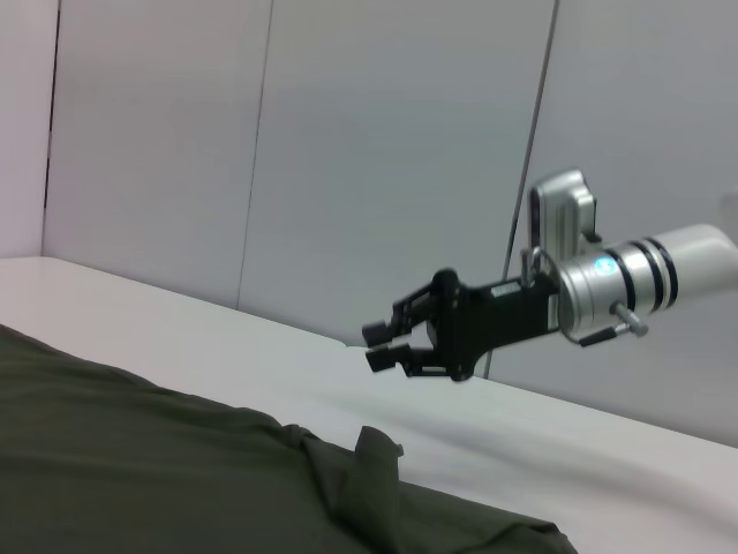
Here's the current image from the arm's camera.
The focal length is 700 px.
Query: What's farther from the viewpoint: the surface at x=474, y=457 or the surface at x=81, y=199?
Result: The surface at x=81, y=199.
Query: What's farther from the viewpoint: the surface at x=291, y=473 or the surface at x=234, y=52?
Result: The surface at x=234, y=52.
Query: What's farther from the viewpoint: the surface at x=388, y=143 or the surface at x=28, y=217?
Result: The surface at x=28, y=217.
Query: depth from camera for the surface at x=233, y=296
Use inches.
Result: 40 in.
